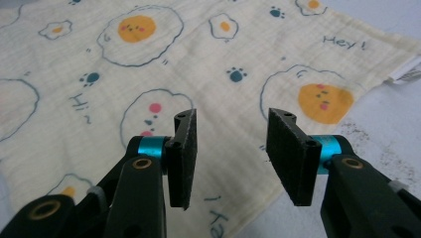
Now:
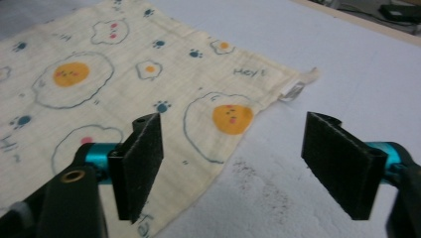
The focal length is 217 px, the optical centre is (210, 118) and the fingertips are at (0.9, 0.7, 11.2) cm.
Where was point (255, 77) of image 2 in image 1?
[352, 50]
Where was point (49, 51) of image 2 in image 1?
[108, 4]
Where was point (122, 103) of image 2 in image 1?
[192, 64]
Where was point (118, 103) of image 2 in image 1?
[188, 64]
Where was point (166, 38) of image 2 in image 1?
out of view
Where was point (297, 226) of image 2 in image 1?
out of view
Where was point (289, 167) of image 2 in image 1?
[412, 135]
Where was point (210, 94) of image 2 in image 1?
[295, 67]
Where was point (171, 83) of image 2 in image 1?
[248, 48]
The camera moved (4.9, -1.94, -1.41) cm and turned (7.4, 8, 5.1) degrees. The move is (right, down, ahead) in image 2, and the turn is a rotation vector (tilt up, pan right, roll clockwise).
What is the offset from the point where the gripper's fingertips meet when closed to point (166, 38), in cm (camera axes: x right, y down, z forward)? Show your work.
In image 1: out of view, so can't triangulate
Depth ≈ 27.0 cm
Right of the camera = (x − centre x) × depth ÷ focal length = (166 − 210) × 27.0 ÷ 217 = -5.5 cm
Down from the camera = (y − centre y) × depth ÷ focal length = (38 − 118) × 27.0 ÷ 217 = -10.0 cm
Offset = (right, down, depth) − fingertips = (-5.5, -10.0, 27.0) − (0.9, 0.7, 11.2) = (-6.4, -10.7, 15.8) cm
Between the fingers? no
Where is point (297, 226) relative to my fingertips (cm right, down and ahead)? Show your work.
In image 1: out of view, so can't triangulate
Depth ≈ 14.1 cm
Right of the camera = (x − centre x) × depth ÷ focal length = (297 − 210) × 14.1 ÷ 217 = 5.7 cm
Down from the camera = (y − centre y) × depth ÷ focal length = (226 − 118) × 14.1 ÷ 217 = 7.0 cm
Offset = (right, down, depth) − fingertips = (5.7, 7.0, 14.1) − (0.9, 0.7, 11.2) = (4.8, 6.3, 2.9) cm
Between the fingers? no
